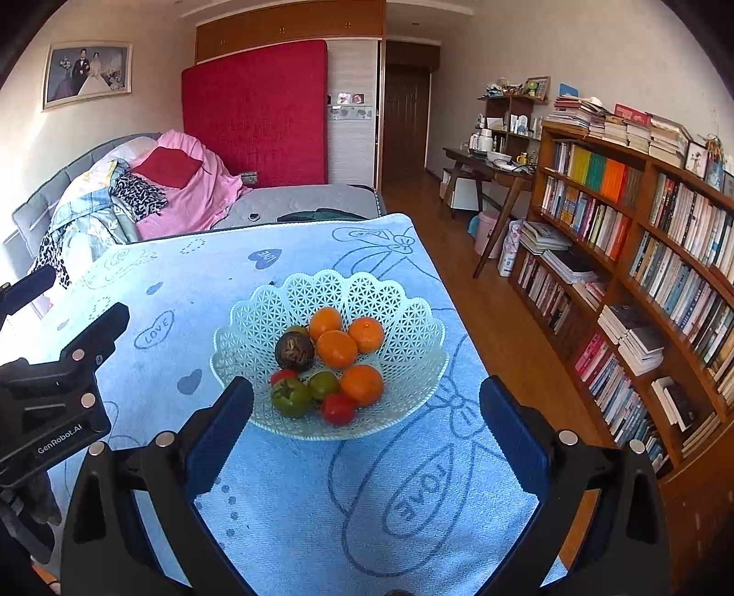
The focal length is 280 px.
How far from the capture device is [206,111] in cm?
234.5

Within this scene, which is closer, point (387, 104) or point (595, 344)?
point (595, 344)

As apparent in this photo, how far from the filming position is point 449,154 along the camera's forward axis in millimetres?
2262

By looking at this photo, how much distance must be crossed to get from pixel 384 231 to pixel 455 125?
12.344 feet

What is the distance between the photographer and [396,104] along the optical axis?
4.361m

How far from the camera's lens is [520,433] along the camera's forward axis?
2.83 inches

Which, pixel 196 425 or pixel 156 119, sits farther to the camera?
pixel 156 119

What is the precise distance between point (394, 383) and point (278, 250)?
0.354m

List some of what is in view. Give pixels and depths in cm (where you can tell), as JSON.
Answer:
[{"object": "wooden floor", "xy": [486, 293], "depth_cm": 169.6}, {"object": "white lattice fruit basket", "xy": [394, 293], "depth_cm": 31.9}, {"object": "bookshelf", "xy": [651, 256]}, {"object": "dark brown round fruit", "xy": [294, 350], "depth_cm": 25.9}, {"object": "blue towel-covered table", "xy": [284, 518], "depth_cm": 15.9}]

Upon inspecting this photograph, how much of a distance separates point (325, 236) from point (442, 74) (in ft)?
15.647

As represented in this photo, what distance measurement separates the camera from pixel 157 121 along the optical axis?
1922 millimetres

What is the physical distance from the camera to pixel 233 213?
1.690m

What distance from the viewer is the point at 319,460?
0.664 ft

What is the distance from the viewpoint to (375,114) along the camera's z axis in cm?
284.9

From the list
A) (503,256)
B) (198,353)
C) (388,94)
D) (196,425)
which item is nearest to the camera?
(196,425)

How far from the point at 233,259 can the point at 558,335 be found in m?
1.576

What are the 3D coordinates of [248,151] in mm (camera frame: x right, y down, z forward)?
(-1282, -1658, 2643)

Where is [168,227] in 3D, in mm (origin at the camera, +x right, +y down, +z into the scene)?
(-975, -366, 1133)
